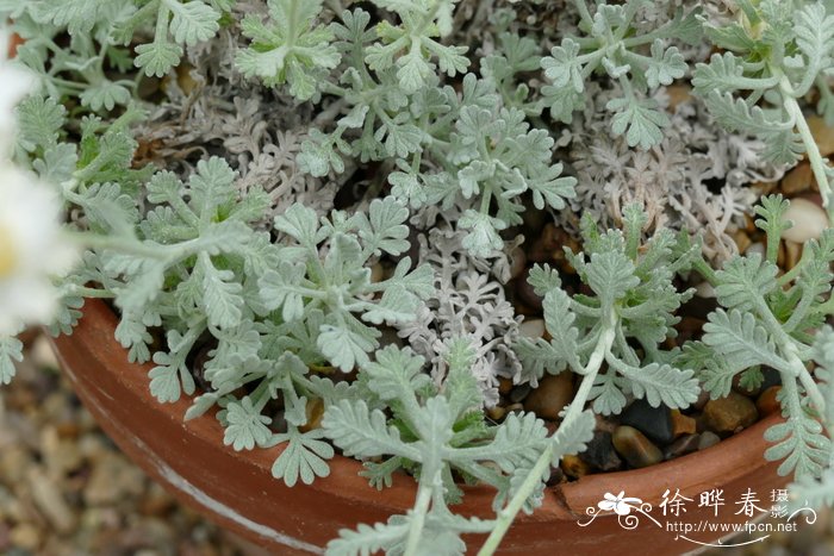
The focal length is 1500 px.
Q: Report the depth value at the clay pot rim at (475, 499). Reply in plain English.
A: In camera coordinates, the clay pot rim at (475, 499) has a depth of 0.439 metres.
